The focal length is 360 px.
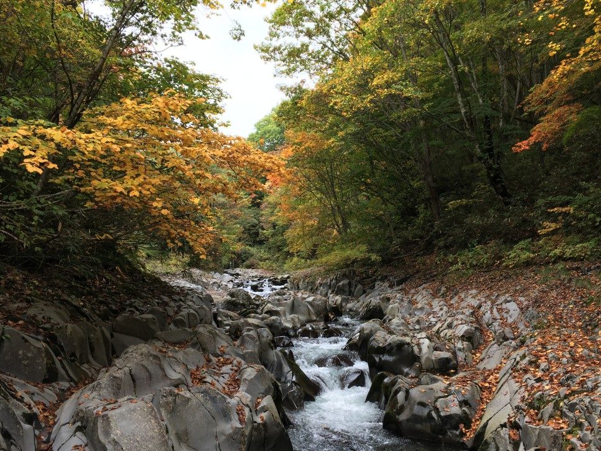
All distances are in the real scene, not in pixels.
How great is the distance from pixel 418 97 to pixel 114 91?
10.4 m

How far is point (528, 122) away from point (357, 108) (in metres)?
7.77

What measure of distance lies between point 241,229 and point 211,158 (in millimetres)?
26381

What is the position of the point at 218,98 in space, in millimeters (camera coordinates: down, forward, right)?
(-3303, 9482, -2127)

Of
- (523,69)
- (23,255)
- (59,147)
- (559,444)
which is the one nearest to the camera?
(559,444)

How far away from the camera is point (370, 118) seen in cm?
1608

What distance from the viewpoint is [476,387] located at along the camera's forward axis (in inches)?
276

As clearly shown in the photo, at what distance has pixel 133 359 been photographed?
6.12 meters

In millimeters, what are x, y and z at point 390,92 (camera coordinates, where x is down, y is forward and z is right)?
(-4648, 12829, 3142)

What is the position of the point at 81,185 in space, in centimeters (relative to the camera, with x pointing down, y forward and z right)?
(-67, 604, -366)

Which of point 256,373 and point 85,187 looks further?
point 256,373

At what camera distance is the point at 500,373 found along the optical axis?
718cm

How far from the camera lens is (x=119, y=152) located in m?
4.98

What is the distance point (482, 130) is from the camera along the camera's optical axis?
1650 cm

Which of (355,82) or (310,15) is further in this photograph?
(310,15)

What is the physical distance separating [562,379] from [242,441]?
5.05 m

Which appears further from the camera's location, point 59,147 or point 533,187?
point 533,187

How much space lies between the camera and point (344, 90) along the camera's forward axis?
1379cm

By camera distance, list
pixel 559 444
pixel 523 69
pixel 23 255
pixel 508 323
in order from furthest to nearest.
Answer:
pixel 523 69
pixel 508 323
pixel 23 255
pixel 559 444

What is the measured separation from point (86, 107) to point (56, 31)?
45.6 inches

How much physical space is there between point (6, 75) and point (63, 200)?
2604 mm

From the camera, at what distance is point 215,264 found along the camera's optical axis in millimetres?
28693

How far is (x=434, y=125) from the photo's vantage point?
16.7 meters
